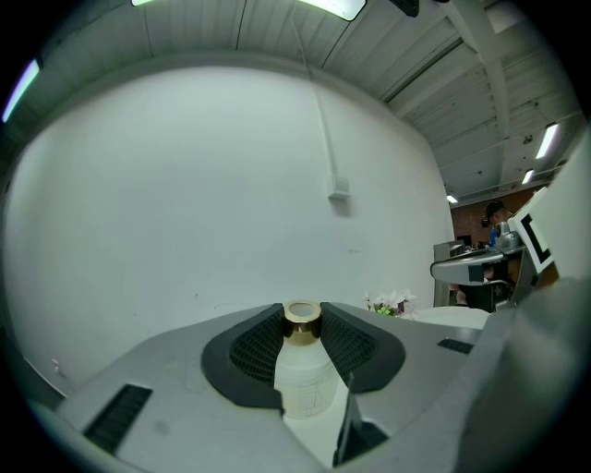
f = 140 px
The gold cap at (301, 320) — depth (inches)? 3.7 inches
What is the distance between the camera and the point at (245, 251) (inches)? 15.9 inches
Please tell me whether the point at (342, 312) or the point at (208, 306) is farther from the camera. The point at (208, 306)
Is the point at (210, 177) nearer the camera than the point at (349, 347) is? No
